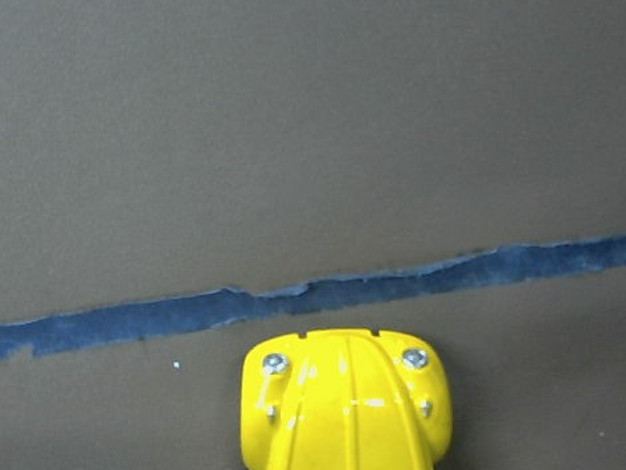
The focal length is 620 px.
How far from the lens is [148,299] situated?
15.0 cm

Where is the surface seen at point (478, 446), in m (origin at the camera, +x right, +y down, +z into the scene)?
(0.042, 0.054, 0.159)

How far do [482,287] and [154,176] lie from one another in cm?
8.6

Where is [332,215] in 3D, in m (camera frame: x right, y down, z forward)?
(0.005, -0.005, 0.152)

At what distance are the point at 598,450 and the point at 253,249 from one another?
0.340ft

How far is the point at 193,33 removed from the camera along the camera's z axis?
0.481ft

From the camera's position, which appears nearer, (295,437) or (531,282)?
(295,437)

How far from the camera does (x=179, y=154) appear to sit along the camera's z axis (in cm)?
14.8

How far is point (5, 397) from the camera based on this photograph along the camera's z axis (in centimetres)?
14.9

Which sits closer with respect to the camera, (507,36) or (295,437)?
(295,437)

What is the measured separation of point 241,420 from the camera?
0.139 m

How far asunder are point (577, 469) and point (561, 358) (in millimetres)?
30

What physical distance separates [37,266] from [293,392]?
0.069 meters

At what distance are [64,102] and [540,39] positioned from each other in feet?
0.384

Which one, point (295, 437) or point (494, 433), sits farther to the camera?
point (494, 433)

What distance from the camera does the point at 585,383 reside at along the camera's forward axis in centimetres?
16.0

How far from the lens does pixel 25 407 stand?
150 millimetres

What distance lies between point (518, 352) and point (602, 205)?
0.141 feet

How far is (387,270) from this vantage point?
15.4 centimetres

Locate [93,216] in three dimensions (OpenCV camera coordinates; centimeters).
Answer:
(-5.3, -0.4, 14.8)

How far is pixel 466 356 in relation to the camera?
0.157 meters
